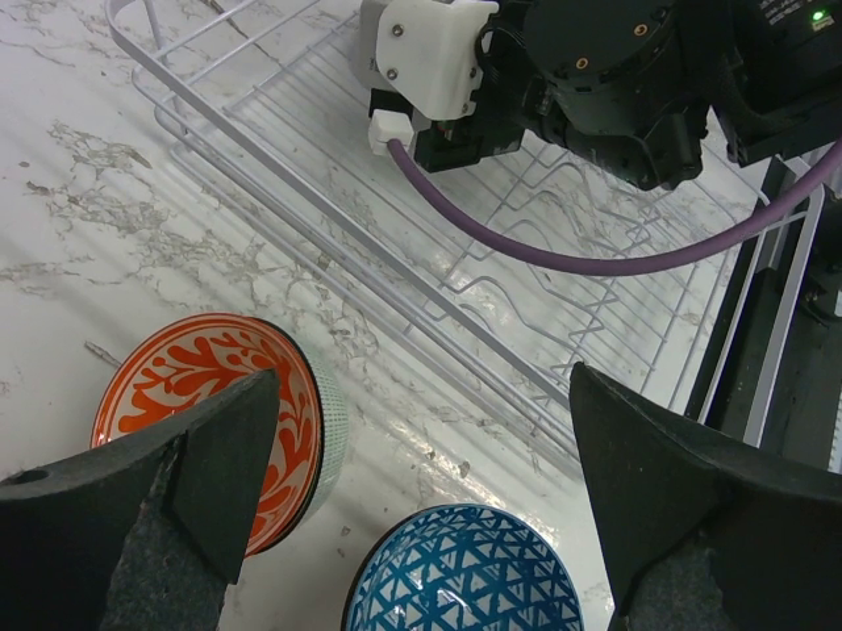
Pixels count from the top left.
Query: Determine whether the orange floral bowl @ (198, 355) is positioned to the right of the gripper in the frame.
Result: No.
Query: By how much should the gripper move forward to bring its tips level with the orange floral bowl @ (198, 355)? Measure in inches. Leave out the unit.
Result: 2.9
